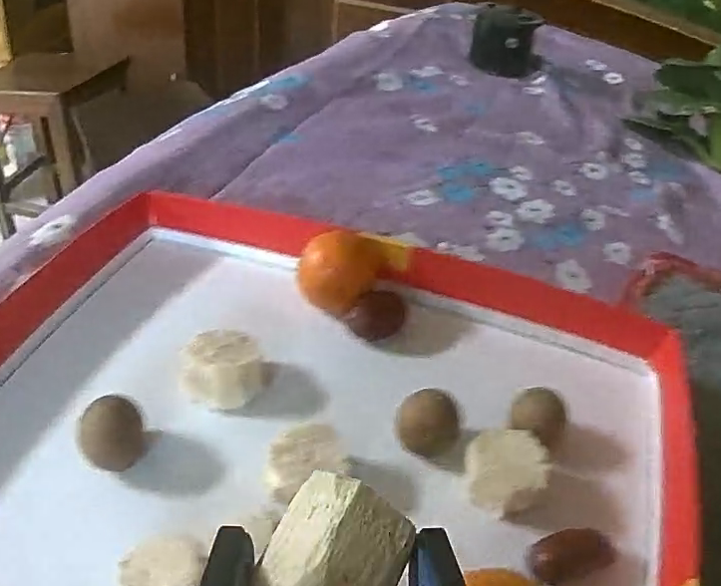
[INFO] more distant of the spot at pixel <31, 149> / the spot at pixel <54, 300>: The spot at pixel <31, 149>
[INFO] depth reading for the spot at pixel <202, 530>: 6.9 in
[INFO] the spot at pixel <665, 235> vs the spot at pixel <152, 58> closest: The spot at pixel <665, 235>
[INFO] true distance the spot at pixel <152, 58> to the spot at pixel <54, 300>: 57.9 in
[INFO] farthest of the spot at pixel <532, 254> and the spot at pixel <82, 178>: The spot at pixel <82, 178>
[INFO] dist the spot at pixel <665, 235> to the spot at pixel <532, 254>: 4.4 in
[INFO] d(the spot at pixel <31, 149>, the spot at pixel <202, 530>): 72.4 in
